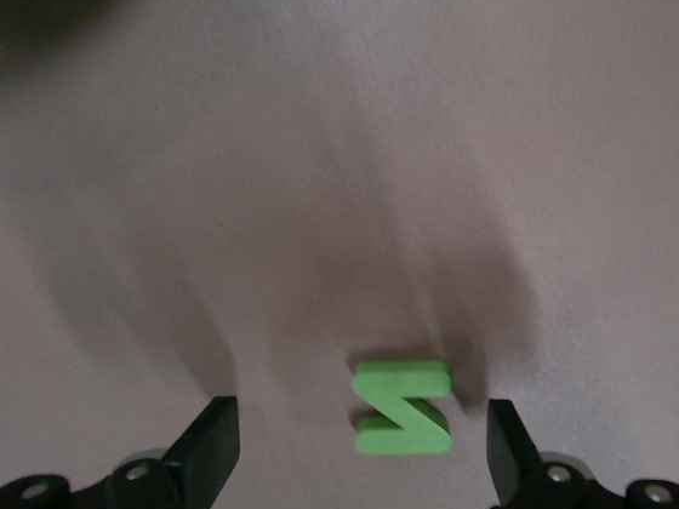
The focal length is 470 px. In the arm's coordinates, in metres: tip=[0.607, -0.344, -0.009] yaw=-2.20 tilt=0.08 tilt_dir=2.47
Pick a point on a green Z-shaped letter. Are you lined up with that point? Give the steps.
Green Z-shaped letter: at (408, 428)
Where the gripper would land: (362, 428)
Error right in the image ≈ 0.016 m
Error up in the image ≈ 0.005 m
Image right, in the arm's axes = (cos(yaw), sin(yaw)) = (cos(-2.20), sin(-2.20)) = (-0.589, -0.808)
Image up, in the arm's axes = (-sin(yaw), cos(yaw)) = (0.808, -0.589)
Move = error right · image right + error up · image up = 0.016 · (-0.589, -0.808) + 0.005 · (0.808, -0.589) = (-0.005, -0.016) m
New position = tip + move = (0.607, -0.344) + (-0.005, -0.016) = (0.602, -0.360) m
Length of the move = √((-0.005)² + (-0.016)²) = 0.017 m
Lined up (within 0.02 m)? 0.017 < 0.02, so yes
